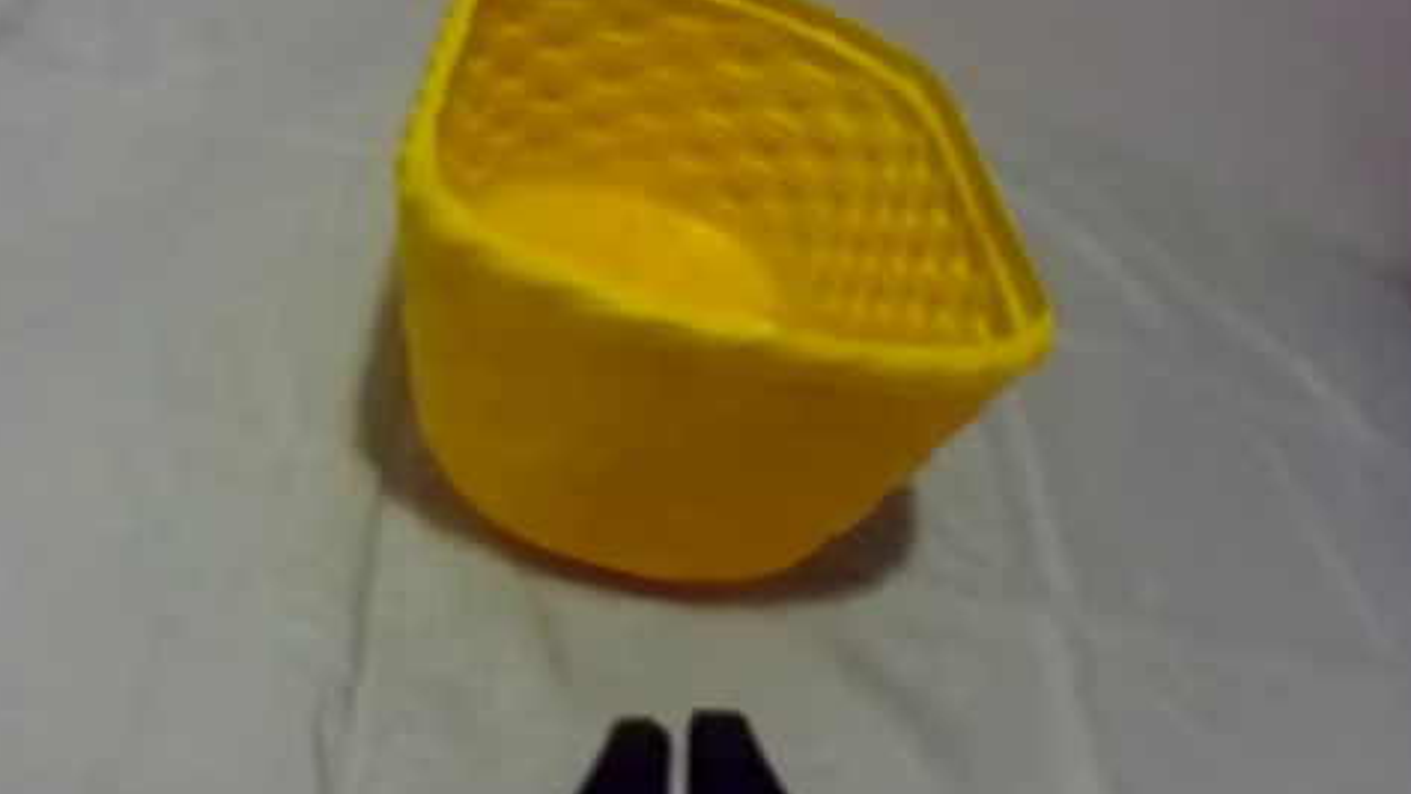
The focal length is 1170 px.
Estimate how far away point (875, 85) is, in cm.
41.4
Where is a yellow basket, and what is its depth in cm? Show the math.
Position in the image: (696, 377)
Endpoints: (400, 181), (1003, 382)
Size in pixels = √((1003 - 400)² + (382 - 181)²) = 636 px
Real size ≈ 15.4 cm
Depth = focal length × real size / size in pixels = 1170 × 15.4 / 636 = 28.3 cm
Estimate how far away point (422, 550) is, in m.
0.32
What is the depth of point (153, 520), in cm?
29.3
